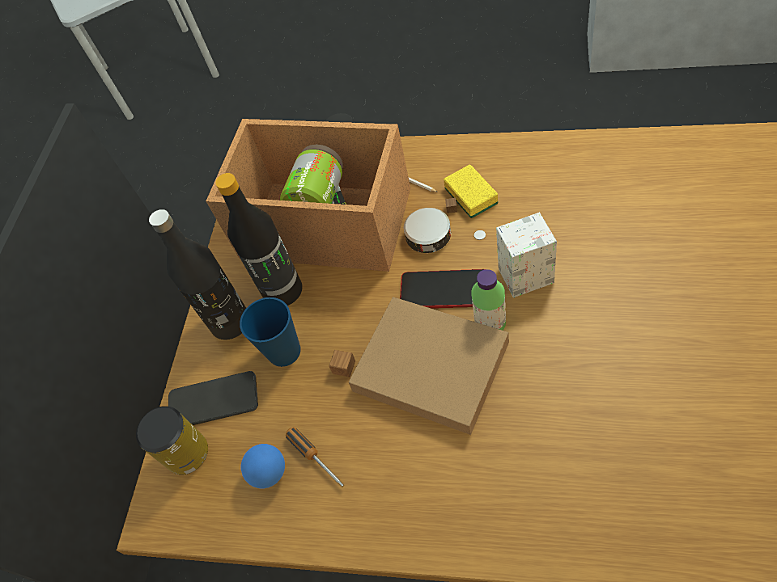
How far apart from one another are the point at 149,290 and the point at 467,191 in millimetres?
923

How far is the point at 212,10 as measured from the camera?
10.267 ft

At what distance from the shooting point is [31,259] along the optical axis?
137.9 centimetres

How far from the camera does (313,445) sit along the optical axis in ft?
3.653

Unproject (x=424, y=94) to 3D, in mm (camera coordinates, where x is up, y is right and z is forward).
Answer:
(726, 133, 2616)

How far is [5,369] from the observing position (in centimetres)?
131.2

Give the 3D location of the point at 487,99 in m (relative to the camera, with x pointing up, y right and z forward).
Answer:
(0.690, 0.357, 2.549)

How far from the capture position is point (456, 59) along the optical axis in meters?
2.694

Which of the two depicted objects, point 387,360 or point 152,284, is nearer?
point 387,360

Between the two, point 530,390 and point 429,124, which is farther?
point 429,124

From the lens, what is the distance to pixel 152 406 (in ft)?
6.003

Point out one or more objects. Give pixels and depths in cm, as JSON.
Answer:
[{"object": "screwdriver", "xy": [307, 449], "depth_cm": 110.1}, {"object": "bottle", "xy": [489, 301], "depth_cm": 109.8}]

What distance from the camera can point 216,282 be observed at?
3.757ft

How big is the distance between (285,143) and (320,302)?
1.033 feet

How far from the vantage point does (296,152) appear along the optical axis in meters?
1.351

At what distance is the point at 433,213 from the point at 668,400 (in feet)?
1.684

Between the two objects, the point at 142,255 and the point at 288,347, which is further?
the point at 142,255

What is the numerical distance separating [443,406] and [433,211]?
38.8 cm
